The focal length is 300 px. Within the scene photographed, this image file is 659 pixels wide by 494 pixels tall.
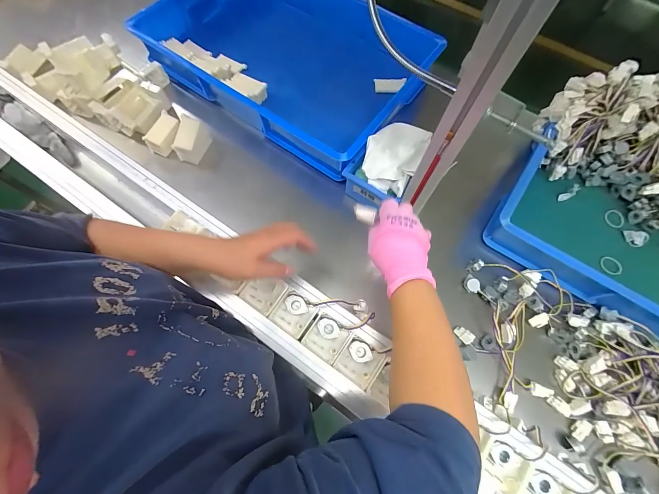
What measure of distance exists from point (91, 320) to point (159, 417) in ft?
0.337

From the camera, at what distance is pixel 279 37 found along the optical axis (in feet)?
3.153

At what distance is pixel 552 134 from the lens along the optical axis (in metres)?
0.606

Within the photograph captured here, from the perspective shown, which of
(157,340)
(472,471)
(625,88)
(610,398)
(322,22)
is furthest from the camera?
(322,22)

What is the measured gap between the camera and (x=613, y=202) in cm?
64.8

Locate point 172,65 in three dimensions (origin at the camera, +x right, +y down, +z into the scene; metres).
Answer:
(-0.370, -0.428, 0.716)

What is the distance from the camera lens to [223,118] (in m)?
0.732

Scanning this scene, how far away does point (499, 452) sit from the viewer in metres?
0.362

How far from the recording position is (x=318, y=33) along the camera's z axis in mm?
921

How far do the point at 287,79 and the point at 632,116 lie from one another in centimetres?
92.6

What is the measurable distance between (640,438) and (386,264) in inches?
20.06

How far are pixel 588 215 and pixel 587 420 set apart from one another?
1.317 feet

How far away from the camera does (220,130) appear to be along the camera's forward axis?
0.736 meters

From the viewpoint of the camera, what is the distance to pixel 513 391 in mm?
501

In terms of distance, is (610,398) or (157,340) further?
(610,398)

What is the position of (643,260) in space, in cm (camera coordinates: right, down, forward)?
(62.0, 2.6, 59.9)

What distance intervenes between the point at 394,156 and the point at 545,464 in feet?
1.588

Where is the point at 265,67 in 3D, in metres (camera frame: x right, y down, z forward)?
(-0.219, -0.612, 1.034)

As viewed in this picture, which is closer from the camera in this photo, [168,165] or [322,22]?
[168,165]

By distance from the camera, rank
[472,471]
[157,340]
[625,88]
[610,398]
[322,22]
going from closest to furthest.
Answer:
[472,471], [157,340], [610,398], [625,88], [322,22]

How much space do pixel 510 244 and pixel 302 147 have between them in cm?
45.9

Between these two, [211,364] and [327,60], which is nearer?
[211,364]

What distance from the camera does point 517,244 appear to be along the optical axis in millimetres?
554
